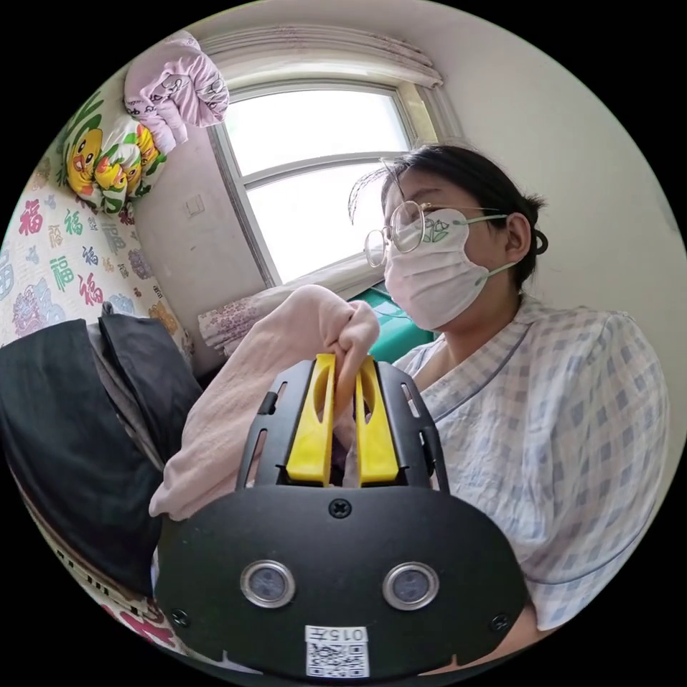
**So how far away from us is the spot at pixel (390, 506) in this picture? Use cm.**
4.4cm

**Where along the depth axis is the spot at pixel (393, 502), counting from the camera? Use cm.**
4.5cm

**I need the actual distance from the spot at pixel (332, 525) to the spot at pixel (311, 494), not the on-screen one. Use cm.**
1.1cm

